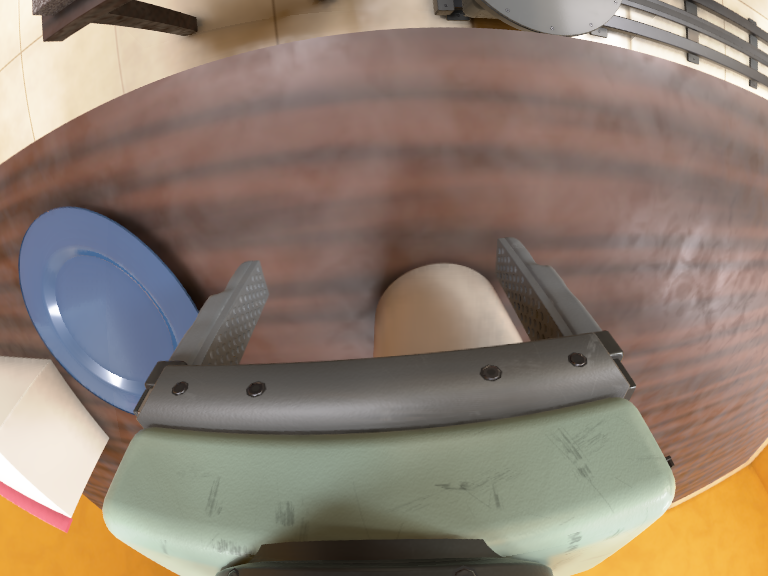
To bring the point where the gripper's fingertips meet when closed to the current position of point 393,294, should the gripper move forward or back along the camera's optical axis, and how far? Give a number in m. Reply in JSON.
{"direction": "forward", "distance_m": 0.046}

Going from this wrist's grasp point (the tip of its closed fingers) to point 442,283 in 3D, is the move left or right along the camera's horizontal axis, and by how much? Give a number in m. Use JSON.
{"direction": "right", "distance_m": 0.035}

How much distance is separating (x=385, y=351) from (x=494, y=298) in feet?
0.231

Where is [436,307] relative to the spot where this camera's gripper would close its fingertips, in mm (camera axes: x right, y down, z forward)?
(29, 20, 12)

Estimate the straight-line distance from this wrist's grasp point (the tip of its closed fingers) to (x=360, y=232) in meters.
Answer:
0.052

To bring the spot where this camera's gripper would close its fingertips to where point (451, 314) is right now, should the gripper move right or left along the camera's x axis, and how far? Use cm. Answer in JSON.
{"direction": "right", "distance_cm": 3.5}

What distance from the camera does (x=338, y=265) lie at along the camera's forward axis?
0.720 feet

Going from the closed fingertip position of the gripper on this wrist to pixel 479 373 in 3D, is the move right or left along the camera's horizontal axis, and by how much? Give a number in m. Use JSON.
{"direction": "right", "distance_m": 0.022}

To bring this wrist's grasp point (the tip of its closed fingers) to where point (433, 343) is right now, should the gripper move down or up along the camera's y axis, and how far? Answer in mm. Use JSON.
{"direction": "down", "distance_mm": 34}

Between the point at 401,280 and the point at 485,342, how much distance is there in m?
0.079

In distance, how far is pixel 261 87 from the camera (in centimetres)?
16.2

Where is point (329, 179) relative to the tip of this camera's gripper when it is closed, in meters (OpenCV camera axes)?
(-0.028, -0.051, 0.027)

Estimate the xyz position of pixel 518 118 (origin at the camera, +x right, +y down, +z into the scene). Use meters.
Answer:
(0.075, -0.095, 0.173)

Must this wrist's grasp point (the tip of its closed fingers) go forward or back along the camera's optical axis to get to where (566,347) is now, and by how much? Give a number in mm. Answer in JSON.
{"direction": "back", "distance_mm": 90}

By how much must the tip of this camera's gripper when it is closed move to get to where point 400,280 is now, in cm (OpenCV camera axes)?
(1.2, 0.5, 5.2)

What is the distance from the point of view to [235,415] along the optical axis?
65 millimetres

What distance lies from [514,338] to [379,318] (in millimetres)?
82

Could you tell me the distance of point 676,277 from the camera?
0.751ft

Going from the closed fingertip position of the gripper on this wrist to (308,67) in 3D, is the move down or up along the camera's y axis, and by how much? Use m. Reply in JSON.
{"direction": "up", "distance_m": 0.105}

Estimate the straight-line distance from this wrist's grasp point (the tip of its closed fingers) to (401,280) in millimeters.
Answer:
53
